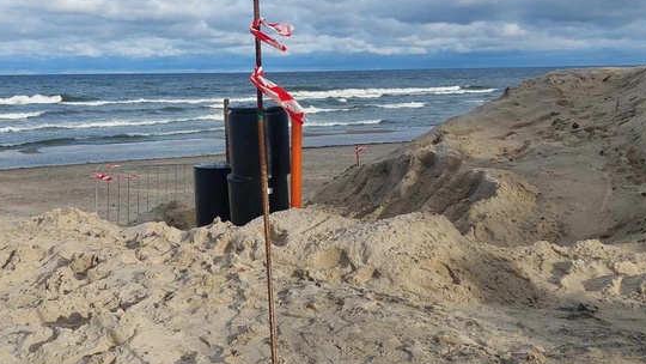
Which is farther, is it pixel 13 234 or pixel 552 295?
pixel 13 234

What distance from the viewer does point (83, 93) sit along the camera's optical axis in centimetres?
5357

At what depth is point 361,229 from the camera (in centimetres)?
608

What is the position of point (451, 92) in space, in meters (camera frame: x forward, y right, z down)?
(60.64, 10.05, -7.04)

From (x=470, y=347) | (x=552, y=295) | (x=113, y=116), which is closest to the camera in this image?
(x=470, y=347)

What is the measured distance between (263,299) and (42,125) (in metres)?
30.0

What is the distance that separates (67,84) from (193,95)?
25078mm

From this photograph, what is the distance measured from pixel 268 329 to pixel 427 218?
214 centimetres

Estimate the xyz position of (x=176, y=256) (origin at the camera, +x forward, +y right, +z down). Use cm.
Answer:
(597, -116, 59)

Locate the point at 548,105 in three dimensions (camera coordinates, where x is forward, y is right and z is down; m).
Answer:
(11.16, 3.21, -1.09)

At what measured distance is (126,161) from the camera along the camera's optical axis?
2173cm

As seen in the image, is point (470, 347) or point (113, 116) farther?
point (113, 116)

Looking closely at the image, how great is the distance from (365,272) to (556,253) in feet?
5.42

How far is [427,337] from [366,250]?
144cm

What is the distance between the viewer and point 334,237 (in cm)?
603

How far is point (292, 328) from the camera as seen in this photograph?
449 cm

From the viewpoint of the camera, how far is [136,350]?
13.4 feet

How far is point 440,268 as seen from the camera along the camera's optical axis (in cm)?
554

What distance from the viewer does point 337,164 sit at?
19776 mm

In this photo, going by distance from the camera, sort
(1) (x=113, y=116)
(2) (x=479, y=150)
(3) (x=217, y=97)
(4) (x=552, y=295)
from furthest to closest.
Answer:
(3) (x=217, y=97)
(1) (x=113, y=116)
(2) (x=479, y=150)
(4) (x=552, y=295)

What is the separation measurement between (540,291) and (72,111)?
37150mm

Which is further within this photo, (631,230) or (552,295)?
(631,230)

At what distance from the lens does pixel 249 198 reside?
824 cm
